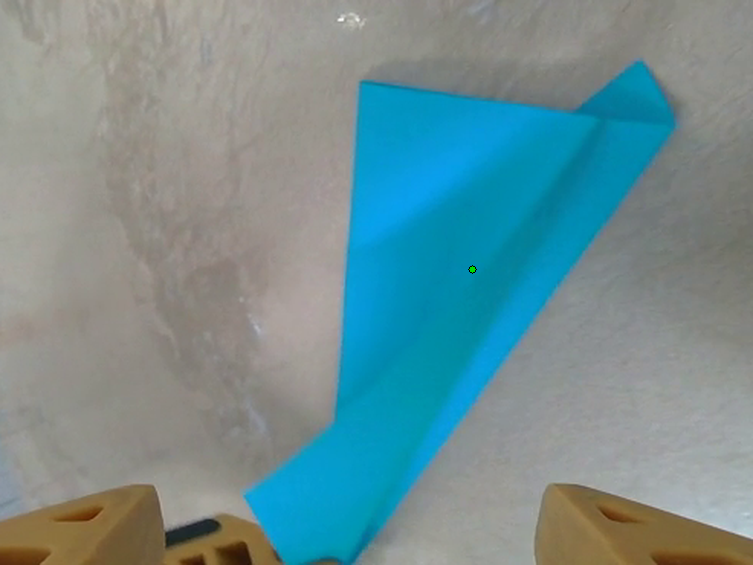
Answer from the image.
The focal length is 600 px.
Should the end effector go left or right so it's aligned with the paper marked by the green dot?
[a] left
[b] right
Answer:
b
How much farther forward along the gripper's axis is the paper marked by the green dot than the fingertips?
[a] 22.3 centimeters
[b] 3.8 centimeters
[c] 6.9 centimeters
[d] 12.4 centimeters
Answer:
c
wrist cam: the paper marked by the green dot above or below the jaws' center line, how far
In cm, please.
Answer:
Up by 1.1 centimeters.
